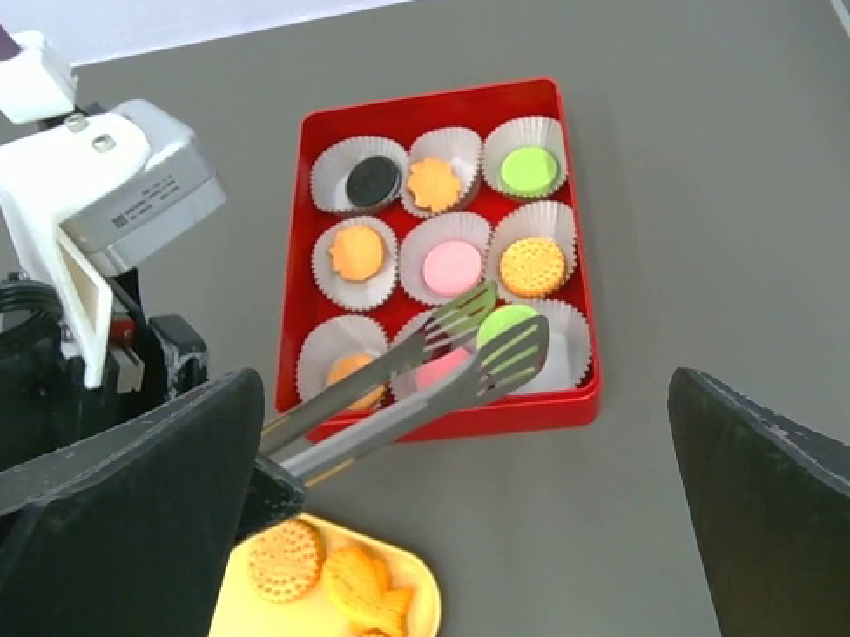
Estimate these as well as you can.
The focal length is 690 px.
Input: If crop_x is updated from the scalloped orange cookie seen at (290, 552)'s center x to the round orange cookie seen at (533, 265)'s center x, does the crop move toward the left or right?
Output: Right
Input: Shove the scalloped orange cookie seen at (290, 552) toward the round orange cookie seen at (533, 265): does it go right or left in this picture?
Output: Right
